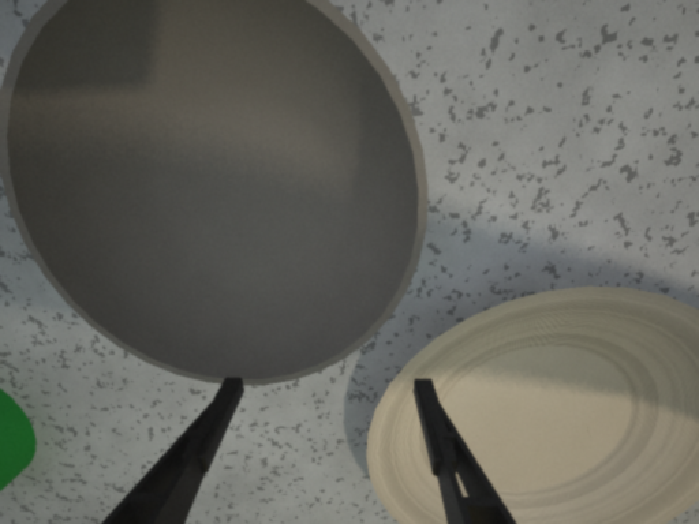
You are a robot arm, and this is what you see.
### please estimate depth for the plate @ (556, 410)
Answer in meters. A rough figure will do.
Approximately 0.17 meters

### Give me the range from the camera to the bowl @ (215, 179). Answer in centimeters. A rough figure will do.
Approximately 13 centimeters

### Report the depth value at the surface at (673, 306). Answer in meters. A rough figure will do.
Approximately 0.12 meters

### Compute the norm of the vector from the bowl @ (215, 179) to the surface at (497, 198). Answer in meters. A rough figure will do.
Approximately 0.13 meters

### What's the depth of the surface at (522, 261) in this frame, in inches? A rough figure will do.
Approximately 6 inches

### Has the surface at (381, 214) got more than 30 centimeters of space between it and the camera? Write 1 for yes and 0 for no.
0

